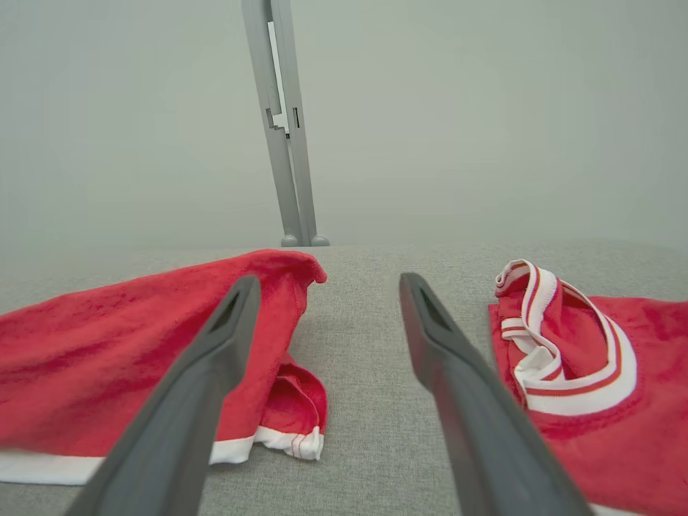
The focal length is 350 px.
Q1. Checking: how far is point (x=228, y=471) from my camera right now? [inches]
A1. 8.1 in.

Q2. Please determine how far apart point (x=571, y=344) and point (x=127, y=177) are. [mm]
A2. 835 mm.

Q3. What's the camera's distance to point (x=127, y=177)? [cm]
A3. 74.3 cm.

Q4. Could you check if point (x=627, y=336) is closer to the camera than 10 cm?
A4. Nope.

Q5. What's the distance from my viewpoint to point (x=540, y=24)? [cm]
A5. 53.7 cm.

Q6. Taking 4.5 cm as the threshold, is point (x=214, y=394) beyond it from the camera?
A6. Yep.

